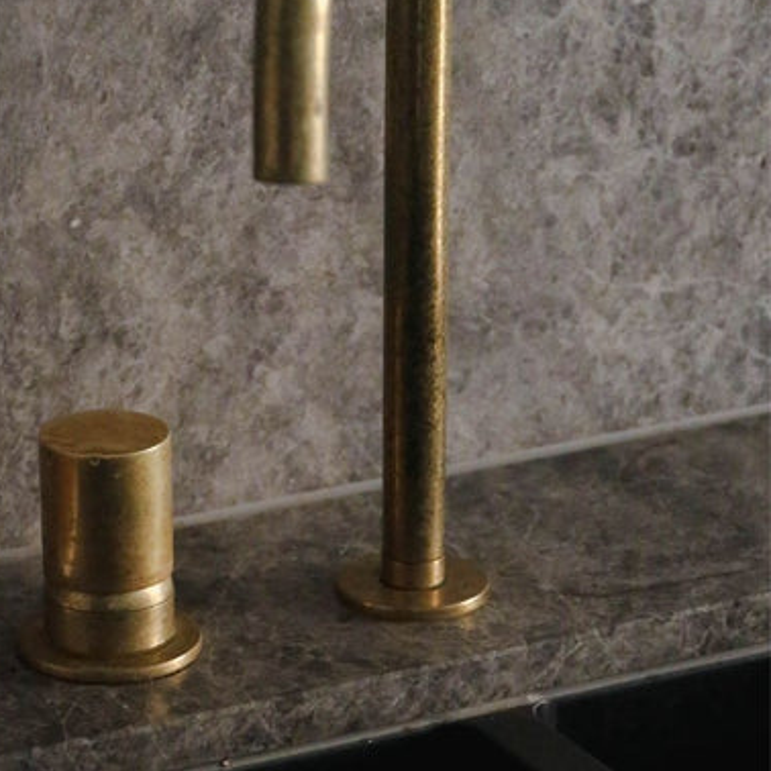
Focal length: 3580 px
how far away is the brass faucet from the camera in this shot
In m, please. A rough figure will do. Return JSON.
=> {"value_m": 1.2}
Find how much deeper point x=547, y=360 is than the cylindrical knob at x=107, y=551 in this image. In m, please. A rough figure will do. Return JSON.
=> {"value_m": 0.2}
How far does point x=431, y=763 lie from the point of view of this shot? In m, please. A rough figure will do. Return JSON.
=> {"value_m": 1.2}
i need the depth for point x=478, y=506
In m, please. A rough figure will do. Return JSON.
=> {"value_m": 1.3}
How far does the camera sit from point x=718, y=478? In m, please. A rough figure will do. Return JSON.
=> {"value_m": 1.3}
